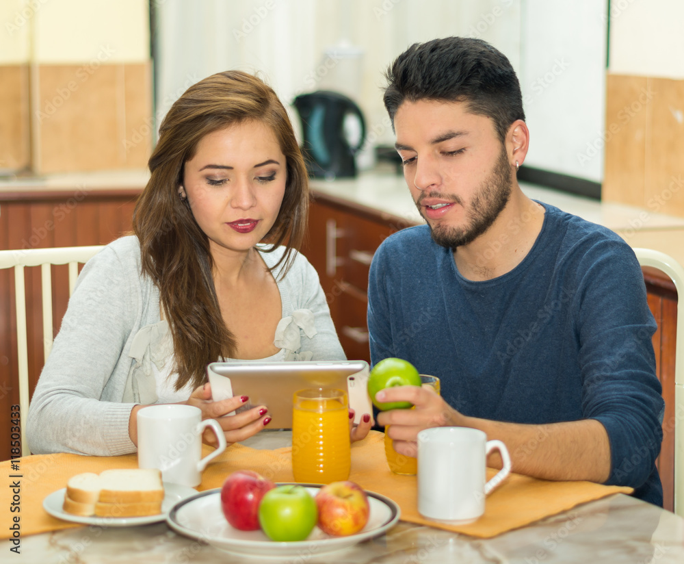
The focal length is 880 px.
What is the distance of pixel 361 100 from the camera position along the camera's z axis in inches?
148

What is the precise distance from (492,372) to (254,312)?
46cm

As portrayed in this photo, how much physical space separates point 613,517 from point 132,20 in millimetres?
2998

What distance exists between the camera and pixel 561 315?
1.41m

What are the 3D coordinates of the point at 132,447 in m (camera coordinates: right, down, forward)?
(-0.29, 0.23, 1.22)

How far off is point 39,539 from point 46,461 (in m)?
0.27

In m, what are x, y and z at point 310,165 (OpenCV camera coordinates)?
(-0.12, -0.45, 3.36)

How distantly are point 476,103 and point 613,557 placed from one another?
79 cm

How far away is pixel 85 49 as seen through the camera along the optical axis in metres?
3.39

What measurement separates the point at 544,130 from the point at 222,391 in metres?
2.35

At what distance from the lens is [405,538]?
938 millimetres

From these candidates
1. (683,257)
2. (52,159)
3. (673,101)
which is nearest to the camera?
(683,257)

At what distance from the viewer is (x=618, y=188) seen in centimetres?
262

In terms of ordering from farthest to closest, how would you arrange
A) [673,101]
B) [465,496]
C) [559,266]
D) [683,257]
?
[673,101] → [683,257] → [559,266] → [465,496]

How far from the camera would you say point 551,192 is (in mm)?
3146

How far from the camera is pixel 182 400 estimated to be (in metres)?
1.46

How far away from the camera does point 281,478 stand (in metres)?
1.15

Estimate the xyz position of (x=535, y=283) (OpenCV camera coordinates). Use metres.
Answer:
(0.32, 0.00, 1.44)

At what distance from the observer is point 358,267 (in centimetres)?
300

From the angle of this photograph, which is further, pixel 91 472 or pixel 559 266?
pixel 559 266

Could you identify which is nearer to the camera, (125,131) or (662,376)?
(662,376)

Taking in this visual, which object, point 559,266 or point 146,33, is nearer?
point 559,266

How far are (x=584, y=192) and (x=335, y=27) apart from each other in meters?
1.36
